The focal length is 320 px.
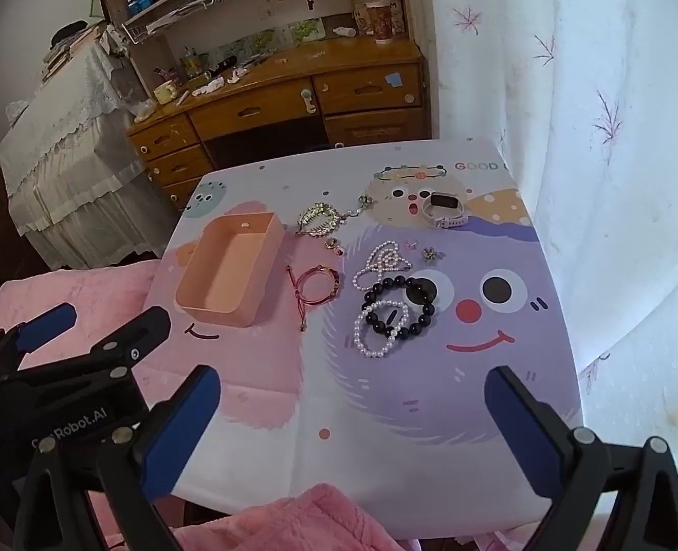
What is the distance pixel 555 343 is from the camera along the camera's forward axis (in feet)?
1.020

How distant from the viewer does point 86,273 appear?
0.826 m

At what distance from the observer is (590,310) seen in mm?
260

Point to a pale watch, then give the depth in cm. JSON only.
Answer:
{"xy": [447, 210], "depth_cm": 46.4}

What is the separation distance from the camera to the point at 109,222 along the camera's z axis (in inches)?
51.88

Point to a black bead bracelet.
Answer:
(399, 308)

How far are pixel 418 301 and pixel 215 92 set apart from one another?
1.007 m

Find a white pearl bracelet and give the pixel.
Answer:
(359, 335)

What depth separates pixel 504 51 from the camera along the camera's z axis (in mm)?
329

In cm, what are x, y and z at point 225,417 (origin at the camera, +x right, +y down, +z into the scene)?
(-14.5, 18.0, 35.3)

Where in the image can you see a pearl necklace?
[383, 263]

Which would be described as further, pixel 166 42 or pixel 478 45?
pixel 166 42

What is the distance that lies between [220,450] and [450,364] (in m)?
0.299

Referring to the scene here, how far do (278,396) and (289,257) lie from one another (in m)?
0.212

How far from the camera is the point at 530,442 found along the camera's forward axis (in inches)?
2.80

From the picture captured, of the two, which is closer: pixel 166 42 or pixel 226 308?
pixel 226 308

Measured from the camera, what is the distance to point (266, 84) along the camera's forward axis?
864 millimetres

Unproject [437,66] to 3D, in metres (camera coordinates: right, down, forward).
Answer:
(0.198, -0.434, 0.524)

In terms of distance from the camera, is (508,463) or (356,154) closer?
(508,463)

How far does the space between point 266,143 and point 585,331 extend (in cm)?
117.0

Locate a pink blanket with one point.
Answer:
(300, 539)

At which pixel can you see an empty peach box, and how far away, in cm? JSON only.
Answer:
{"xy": [228, 271], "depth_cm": 48.7}

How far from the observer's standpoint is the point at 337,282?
0.423m
